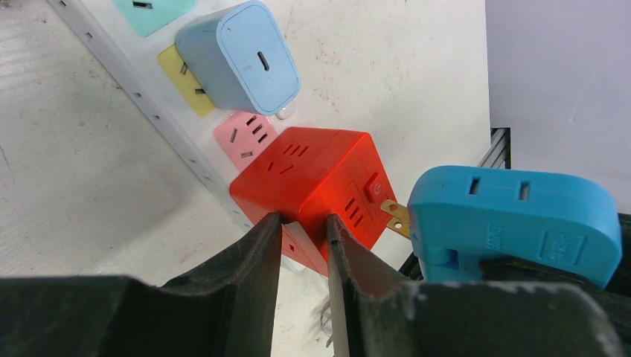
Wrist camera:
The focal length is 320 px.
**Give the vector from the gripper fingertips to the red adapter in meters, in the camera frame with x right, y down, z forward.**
(0.005, -0.019, -0.003)

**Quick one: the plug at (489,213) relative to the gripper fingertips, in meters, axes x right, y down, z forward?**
(0.055, -0.008, -0.059)

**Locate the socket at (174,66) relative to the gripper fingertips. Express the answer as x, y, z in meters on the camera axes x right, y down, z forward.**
(-0.059, -0.070, -0.003)

